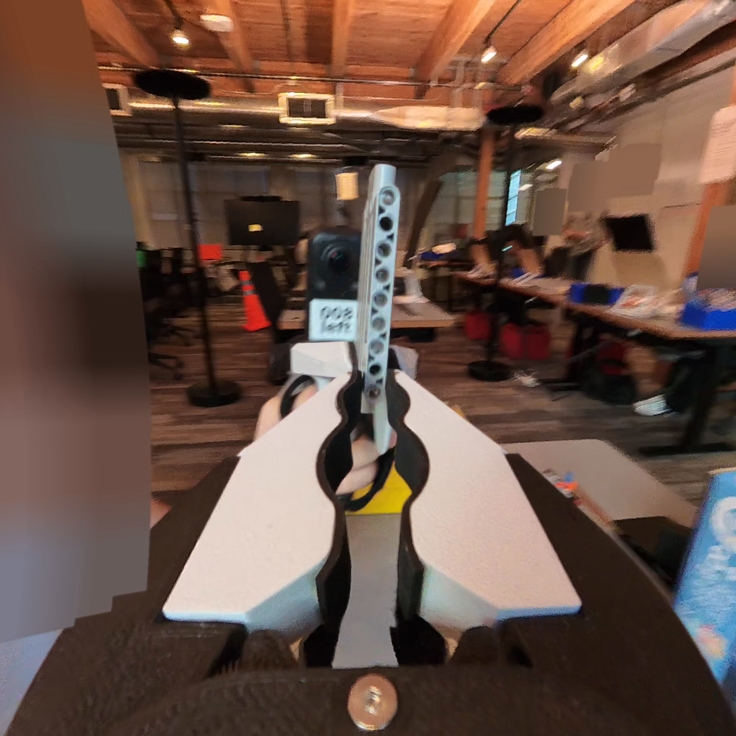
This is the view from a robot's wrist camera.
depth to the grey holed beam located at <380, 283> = 0.14 m
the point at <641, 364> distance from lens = 3.91 m
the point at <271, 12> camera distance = 5.16 m
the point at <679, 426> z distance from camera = 2.60 m
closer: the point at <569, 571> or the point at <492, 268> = the point at <569, 571>
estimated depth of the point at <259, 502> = 0.08 m
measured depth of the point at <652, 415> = 2.76 m
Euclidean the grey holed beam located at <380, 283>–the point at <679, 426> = 3.20 m
